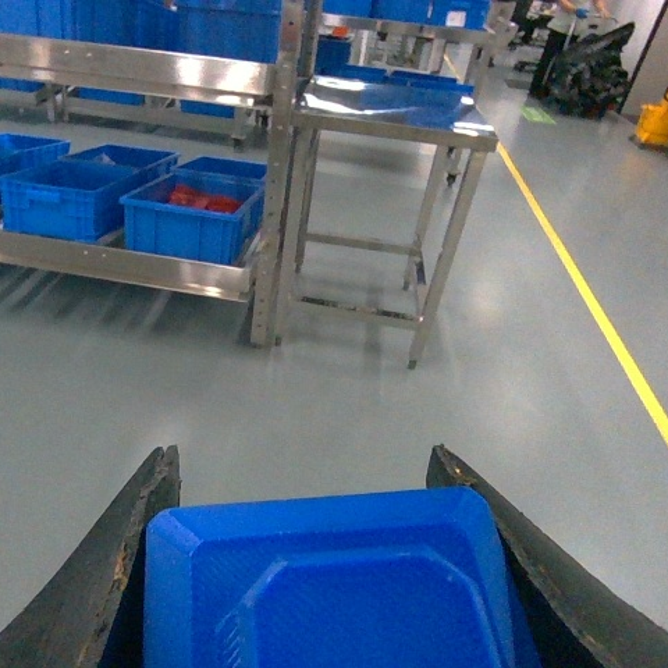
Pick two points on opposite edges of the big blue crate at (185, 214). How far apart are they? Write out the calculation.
Actual span ≈ 37.8 cm
Endpoints: (125, 206), (253, 224)
Span in the image = √((253 - 125)² + (224 - 206)²) = 129 px
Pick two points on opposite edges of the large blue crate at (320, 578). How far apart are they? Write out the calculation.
Actual span ≈ 4.5 cm
Endpoints: (146, 578), (508, 578)
Span in the image = 508 - 146 = 362 px
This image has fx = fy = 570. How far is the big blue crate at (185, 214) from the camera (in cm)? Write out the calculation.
Distance from the camera = focal length · actual span / span in the image = 570 · 37.8 / 129 = 167.0 cm
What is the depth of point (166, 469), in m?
0.085
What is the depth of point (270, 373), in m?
1.808
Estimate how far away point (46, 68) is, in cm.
138.9
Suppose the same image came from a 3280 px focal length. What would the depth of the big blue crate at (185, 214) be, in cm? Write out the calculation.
Distance from the camera = focal length · actual span / span in the image = 3280 · 37.8 / 129 = 961.1 cm
